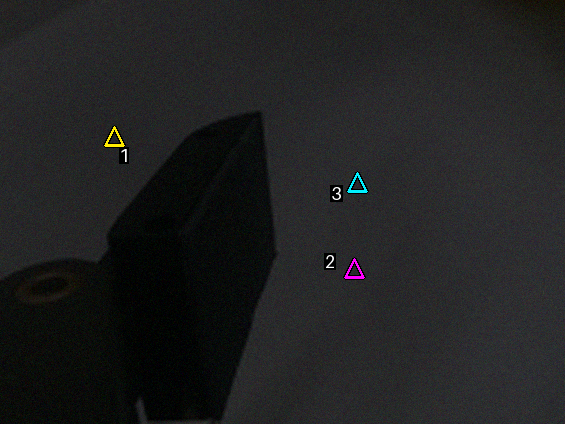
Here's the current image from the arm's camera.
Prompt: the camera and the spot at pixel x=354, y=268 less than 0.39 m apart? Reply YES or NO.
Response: YES.

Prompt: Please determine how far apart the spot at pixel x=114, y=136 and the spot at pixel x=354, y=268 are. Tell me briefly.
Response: Estimated: 0.07 m.

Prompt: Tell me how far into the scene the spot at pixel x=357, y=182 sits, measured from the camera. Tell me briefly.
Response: 0.18 m or so.

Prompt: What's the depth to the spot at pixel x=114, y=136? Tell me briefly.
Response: 0.18 m, roughly.

